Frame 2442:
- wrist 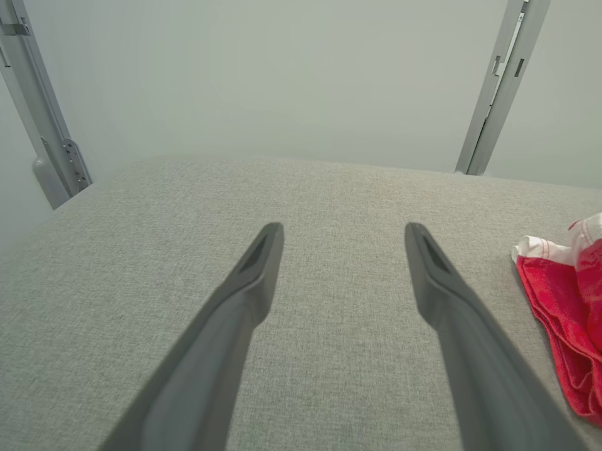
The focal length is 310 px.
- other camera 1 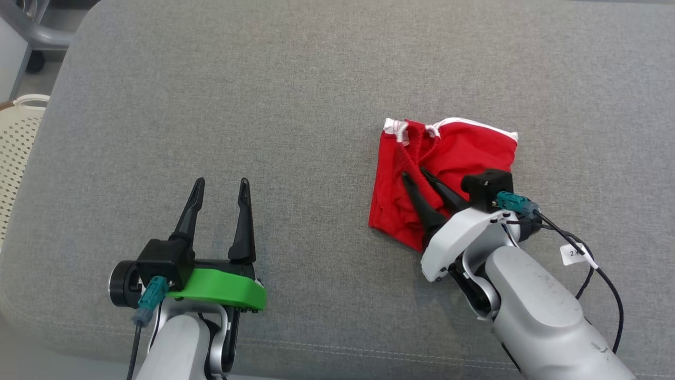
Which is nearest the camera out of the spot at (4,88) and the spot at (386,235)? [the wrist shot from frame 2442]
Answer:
The spot at (386,235)
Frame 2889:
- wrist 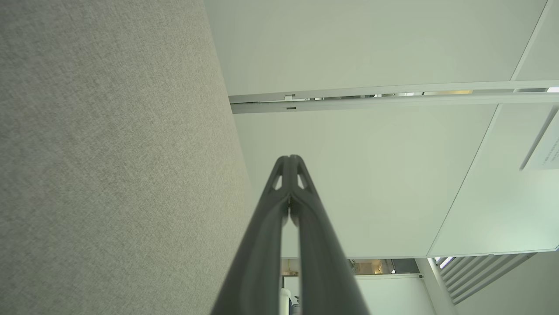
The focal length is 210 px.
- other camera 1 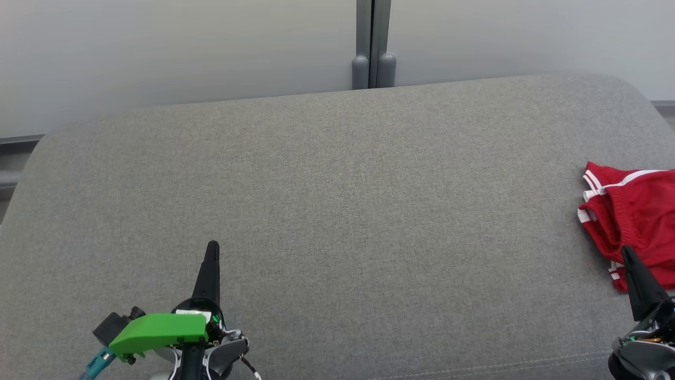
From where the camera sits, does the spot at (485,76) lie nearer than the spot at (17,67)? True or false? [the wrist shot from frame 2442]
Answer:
True
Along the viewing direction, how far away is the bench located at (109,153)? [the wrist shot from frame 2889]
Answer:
About 15.9 cm
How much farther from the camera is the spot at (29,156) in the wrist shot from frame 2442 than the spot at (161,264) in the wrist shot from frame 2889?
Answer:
45.2 cm
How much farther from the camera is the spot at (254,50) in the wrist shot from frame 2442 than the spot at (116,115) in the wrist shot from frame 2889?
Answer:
45.5 cm
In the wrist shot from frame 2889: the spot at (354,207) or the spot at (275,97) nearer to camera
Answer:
The spot at (275,97)
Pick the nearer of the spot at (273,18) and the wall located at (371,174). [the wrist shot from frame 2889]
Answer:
The spot at (273,18)
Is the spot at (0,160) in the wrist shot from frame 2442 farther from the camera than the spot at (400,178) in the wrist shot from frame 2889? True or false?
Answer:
False
